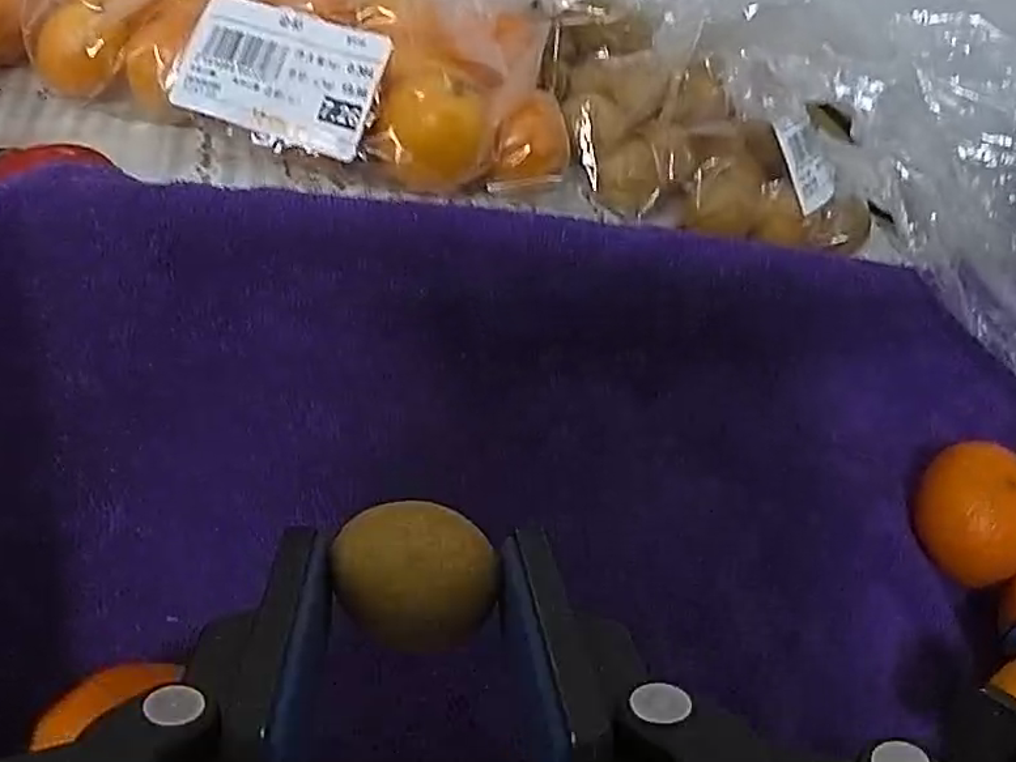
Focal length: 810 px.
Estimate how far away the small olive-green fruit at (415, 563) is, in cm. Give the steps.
Actual span ≈ 2.2 cm
Edges: (415, 501), (415, 650)
Span in the image = 650 − 501 = 149 px
Distance = focal length × actual span ÷ span in the image = 810 × 2.2 ÷ 149 = 12.0 cm
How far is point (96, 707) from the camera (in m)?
0.099
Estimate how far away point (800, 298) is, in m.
0.205
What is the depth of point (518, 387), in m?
0.190
